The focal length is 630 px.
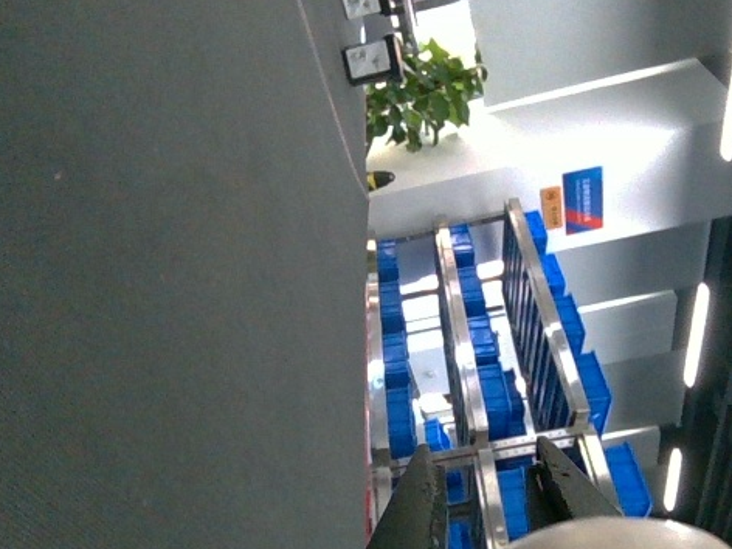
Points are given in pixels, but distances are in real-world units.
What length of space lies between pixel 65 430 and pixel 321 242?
64.0cm

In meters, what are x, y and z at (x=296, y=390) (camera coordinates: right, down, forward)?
(-0.072, 0.123, 0.663)

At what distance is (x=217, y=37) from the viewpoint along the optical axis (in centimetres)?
68.3

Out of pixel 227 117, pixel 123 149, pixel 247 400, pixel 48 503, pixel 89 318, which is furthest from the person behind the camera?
pixel 227 117

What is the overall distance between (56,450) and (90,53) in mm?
251

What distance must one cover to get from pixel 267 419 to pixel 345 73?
3.884 ft

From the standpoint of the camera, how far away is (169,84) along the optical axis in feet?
1.729

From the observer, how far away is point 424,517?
3.36 inches

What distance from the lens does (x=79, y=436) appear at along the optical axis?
0.309 metres

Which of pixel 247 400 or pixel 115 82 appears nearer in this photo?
pixel 115 82

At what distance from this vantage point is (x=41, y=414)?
0.945 ft

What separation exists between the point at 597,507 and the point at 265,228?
24.63 inches

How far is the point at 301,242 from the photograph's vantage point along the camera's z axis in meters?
0.819

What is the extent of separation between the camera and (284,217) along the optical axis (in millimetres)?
773

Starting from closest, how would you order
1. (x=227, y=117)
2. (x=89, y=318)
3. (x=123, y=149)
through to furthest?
(x=89, y=318)
(x=123, y=149)
(x=227, y=117)

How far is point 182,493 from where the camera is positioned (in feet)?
1.267

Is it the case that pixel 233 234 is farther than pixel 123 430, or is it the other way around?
pixel 233 234

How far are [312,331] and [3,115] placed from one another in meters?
0.493

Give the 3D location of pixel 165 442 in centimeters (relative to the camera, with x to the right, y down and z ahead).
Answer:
(-12.1, 10.2, 38.4)

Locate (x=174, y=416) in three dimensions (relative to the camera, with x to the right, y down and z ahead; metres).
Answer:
(-0.120, 0.090, 0.402)

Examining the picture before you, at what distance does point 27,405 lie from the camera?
281mm

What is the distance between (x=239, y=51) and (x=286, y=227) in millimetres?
204

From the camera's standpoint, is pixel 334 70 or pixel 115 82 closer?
pixel 115 82
